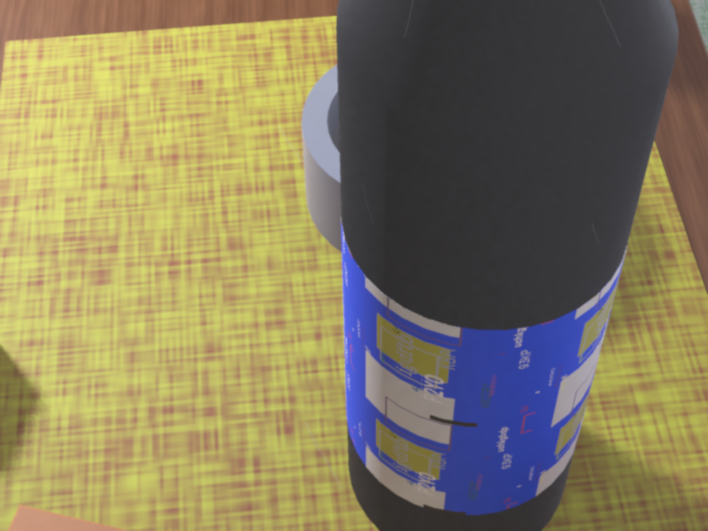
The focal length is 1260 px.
The distance from the camera to the surface at <476, 440> is 409 mm.
Of the surface at <442, 450> and the surface at <359, 495>, the lower depth value goes to the surface at <442, 450>.
A string stretched from the surface at <675, 486> to the surface at <359, 495> would measure 126 mm.
In this photo, of the surface at <571, 67> and the surface at <568, 360>, the one closer to the camera is the surface at <571, 67>.
The depth of the surface at <389, 488> is 456 mm.
